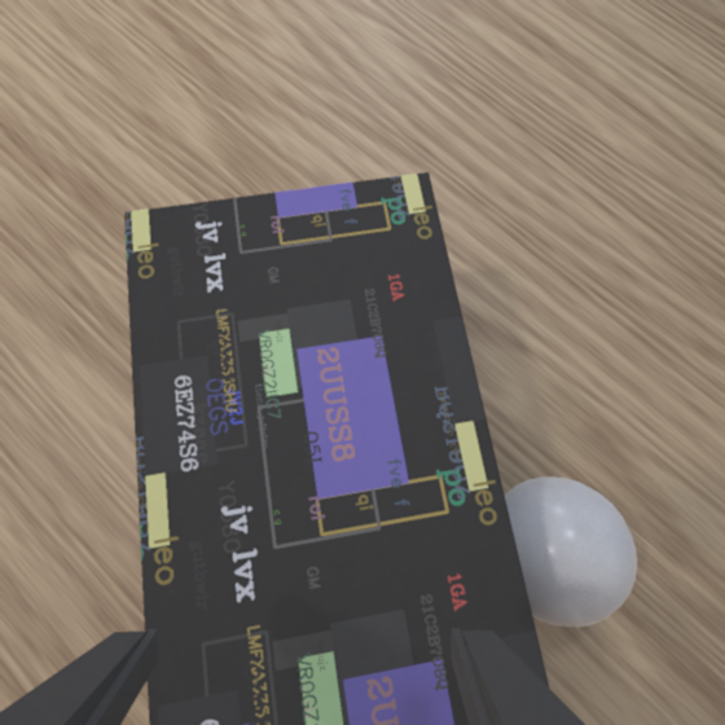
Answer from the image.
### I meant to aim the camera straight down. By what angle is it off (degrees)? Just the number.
14

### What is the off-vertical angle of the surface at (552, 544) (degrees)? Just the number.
64

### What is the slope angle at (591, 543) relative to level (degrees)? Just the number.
9

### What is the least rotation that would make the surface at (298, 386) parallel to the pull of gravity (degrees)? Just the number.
90

